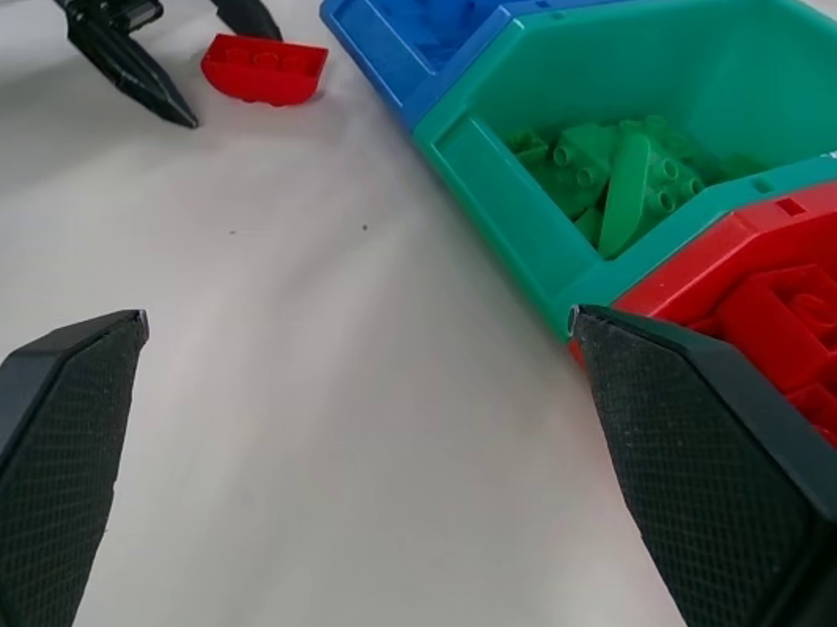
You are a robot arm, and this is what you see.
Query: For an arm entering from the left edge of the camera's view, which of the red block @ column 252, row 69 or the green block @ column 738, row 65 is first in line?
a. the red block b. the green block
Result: a
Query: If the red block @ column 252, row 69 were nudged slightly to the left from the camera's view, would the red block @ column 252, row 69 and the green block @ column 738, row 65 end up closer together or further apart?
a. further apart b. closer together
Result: a
